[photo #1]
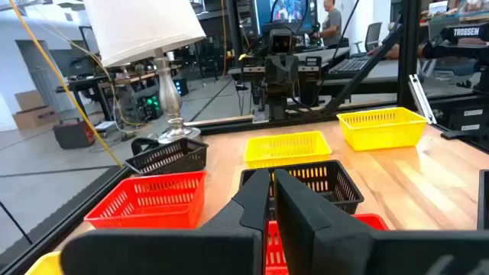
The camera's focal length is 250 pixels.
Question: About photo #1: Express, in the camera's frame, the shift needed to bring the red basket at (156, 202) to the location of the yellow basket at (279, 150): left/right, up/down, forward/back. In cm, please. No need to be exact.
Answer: Right 23 cm, up 9 cm and forward 10 cm.

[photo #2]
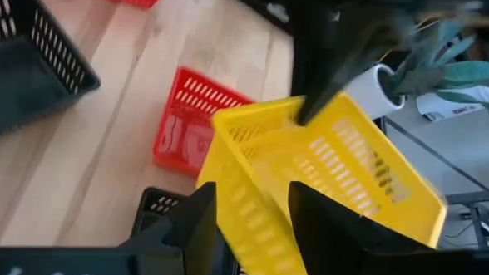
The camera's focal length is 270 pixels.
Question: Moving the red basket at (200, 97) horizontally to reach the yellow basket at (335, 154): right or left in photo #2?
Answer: Right.

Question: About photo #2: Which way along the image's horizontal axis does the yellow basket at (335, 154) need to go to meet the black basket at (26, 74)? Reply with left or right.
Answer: Left.

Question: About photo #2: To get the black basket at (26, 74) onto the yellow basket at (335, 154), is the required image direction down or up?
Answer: Down.

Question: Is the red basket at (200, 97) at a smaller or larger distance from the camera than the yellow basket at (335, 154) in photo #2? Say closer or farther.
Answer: Farther.

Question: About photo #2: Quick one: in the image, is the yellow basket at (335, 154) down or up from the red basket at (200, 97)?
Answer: Down.

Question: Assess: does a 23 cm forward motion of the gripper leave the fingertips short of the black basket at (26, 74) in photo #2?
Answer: No.

